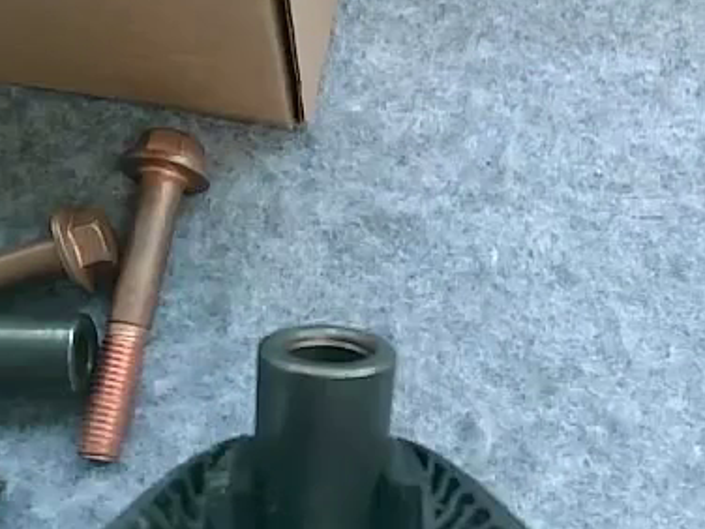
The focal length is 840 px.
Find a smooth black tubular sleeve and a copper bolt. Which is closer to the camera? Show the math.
Smooth black tubular sleeve: at (319, 447), depth ≈ 11.4 cm
Copper bolt: at (165, 164), depth ≈ 19.1 cm
Comparison: 11.4 < 19.1
Closer to the camera: smooth black tubular sleeve
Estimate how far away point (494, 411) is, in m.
0.188
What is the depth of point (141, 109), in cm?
20.6
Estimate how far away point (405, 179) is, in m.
0.204
